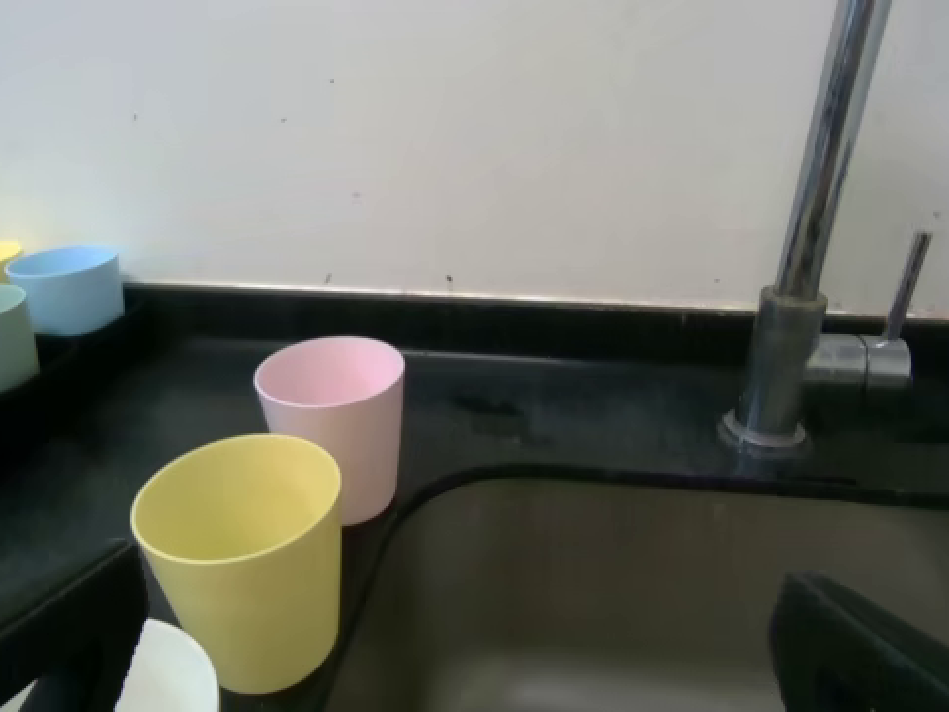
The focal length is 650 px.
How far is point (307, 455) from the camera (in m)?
0.272
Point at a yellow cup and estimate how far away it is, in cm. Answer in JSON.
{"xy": [240, 560], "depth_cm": 21.5}
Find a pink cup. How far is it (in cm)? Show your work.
Position in the image: (337, 424)
Edges: (271, 431), (400, 431)
Size in pixels = 400 - 271 = 129 px
Actual size ≈ 6.4 cm
Distance = focal length · actual size / size in pixels = 650 · 6.4 / 129 = 32.2 cm
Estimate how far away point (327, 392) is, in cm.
36.6
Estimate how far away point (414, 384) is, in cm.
49.4
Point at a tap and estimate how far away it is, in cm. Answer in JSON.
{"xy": [815, 220], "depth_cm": 36.4}
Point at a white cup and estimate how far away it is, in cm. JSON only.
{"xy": [169, 675], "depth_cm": 17.2}
